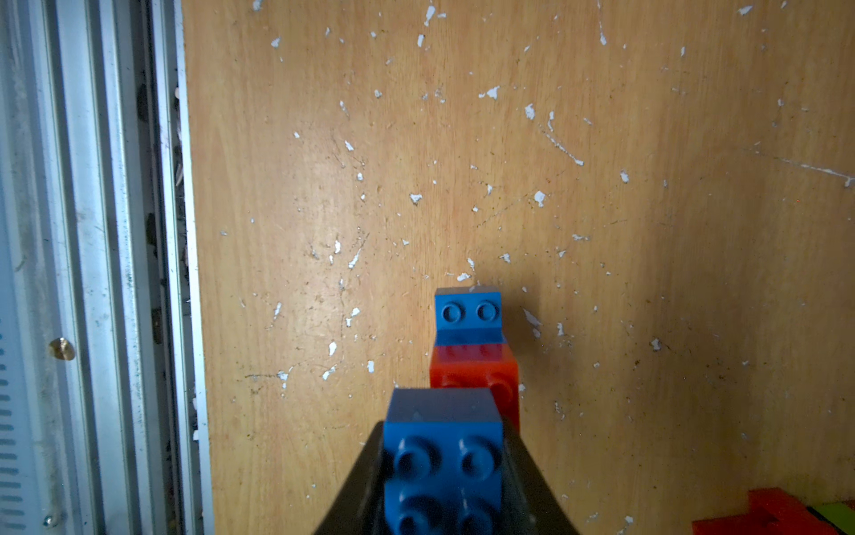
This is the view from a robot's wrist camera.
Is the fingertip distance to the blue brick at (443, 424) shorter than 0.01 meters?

no

